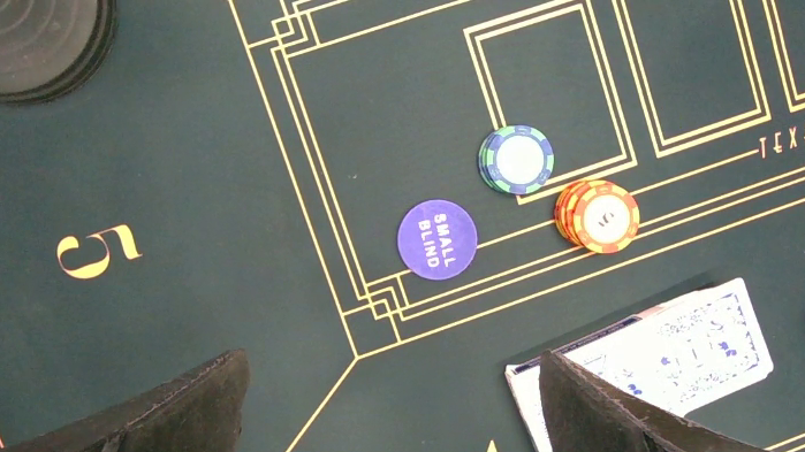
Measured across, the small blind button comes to 48 mm.
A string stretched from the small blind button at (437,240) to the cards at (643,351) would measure 139 mm.
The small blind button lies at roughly 293 mm from the camera.
